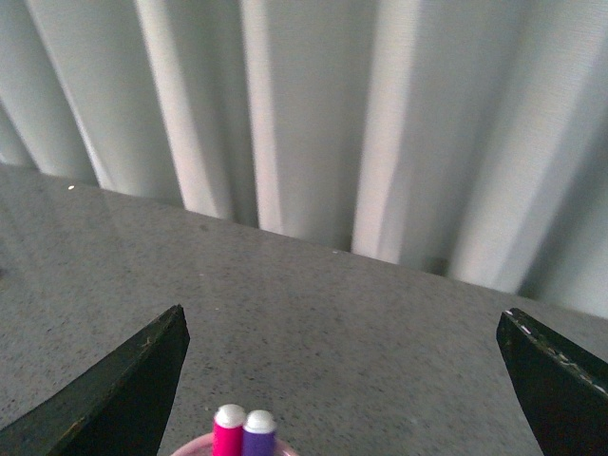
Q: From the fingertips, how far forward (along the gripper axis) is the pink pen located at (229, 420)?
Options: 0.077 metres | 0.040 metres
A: 0.040 metres
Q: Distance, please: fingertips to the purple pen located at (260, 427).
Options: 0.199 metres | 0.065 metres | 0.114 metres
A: 0.114 metres
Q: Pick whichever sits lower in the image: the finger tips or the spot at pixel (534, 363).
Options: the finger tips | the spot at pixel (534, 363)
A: the spot at pixel (534, 363)
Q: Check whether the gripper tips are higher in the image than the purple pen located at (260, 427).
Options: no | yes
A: yes
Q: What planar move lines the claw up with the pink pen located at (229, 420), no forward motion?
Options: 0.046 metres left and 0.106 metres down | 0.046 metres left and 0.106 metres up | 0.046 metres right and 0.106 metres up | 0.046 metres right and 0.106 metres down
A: 0.046 metres left and 0.106 metres down
